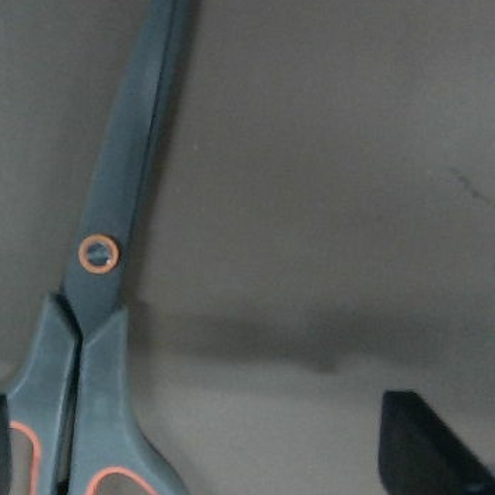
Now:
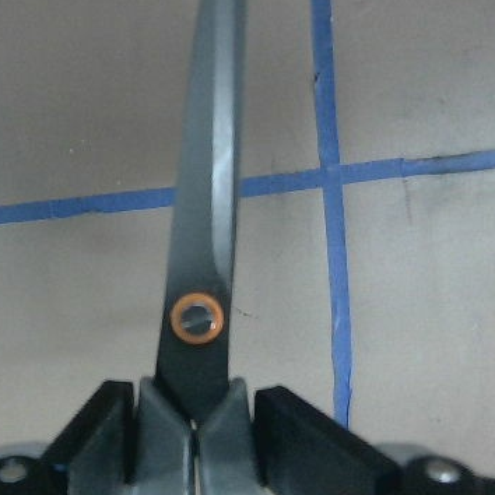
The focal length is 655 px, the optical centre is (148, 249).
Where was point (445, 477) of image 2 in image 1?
on the gripper
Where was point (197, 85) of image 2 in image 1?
moved
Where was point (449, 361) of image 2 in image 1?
out of view
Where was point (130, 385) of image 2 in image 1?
on the gripper
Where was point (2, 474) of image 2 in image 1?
on the gripper
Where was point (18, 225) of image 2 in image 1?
out of view
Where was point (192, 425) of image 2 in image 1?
moved
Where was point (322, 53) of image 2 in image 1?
out of view
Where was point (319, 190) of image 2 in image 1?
out of view
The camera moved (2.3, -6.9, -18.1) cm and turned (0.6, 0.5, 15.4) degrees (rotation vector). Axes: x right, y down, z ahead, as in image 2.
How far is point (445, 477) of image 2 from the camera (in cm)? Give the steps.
In image 1: it moves with the camera, so can't triangulate
Depth ≈ 10.0 cm
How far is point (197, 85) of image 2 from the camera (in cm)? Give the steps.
In image 1: it moved, so can't triangulate
Depth ≈ 14.1 cm
